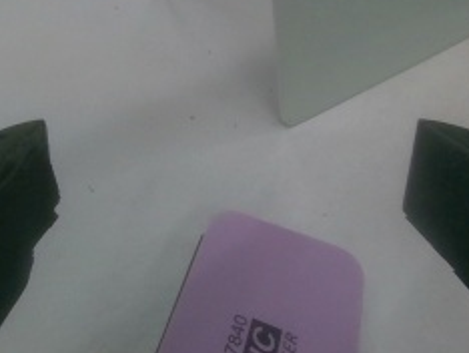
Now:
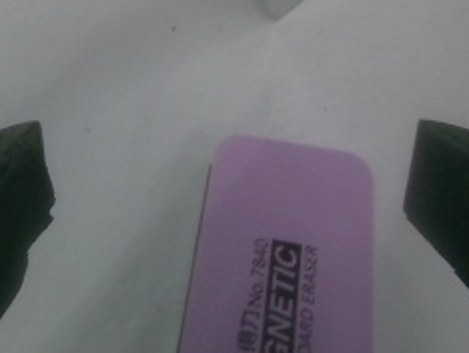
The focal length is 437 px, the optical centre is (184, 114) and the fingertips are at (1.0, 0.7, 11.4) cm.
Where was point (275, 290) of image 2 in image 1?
out of view
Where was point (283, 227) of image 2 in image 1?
[266, 309]
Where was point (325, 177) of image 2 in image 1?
[315, 267]
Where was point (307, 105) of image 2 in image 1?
[307, 208]
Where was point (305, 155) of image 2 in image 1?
[298, 242]
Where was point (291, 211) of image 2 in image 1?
[276, 294]
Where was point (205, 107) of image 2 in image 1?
[207, 191]
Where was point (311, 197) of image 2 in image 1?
[299, 284]
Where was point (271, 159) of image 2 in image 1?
[263, 239]
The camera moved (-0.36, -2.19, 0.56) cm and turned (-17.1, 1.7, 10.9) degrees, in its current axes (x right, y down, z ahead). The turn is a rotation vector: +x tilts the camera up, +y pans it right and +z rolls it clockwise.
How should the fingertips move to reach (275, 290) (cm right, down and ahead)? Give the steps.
Match in image 1: out of view, so can't triangulate
Depth by eye ≈ 12.1 cm
Right of the camera = (x − centre x) × depth ÷ focal length = (275 − 184) × 12.1 ÷ 437 = 2.5 cm
Down from the camera = (y − centre y) × depth ÷ focal length = (290 − 114) × 12.1 ÷ 437 = 4.9 cm
From the fingertips = (right, down, depth) − fingertips = (2.5, 4.9, 12.1) − (1.0, 0.7, 11.4) = (1.5, 4.2, 0.7) cm
Would the fingertips close on that exact spot? no
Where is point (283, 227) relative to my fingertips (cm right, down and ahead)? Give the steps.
Match in image 1: (266, 309)
Lens distortion: small
Without the rotation = (266, 309) rotated by (17.1, -1.7, -10.9) degrees = (268, 152)
Disparity in y = 152 − 227 = -75 px
Pixels from centre = 152 − 114 = 38 px
Depth = (focal length × move down − pixels from centre × move ahead) ÷ disparity = (437 × (-2.19) − 38 × 0.56) ÷ (-75) = (-957.03 − 21.28) ÷ (-75) = -978.31 ÷ (-75) = 13.0 cm
Right of the camera = (x − centre x) × depth ÷ focal length = (283 − 184) × 13.0 ÷ 437 = 2.9 cm
Down from the camera = (y − centre y) × depth ÷ focal length = (227 − 114) × 13.0 ÷ 437 = 3.4 cm
From the fingertips = (right, down, depth) − fingertips = (2.9, 3.4, 13.0) − (1.0, 0.7, 11.4) = (1.9, 2.7, 1.6) cm
Would the fingertips close on that exact spot? no
